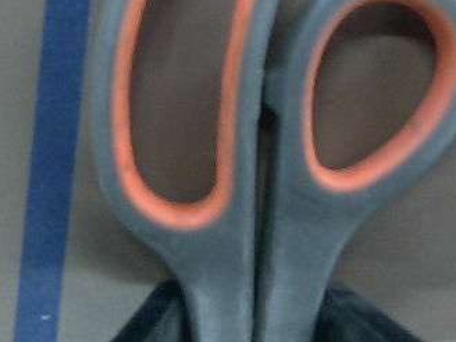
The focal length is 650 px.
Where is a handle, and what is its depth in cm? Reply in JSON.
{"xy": [203, 237], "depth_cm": 12.7}
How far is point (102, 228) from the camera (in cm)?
14.8
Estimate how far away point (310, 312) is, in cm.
13.0
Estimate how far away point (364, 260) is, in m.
0.146
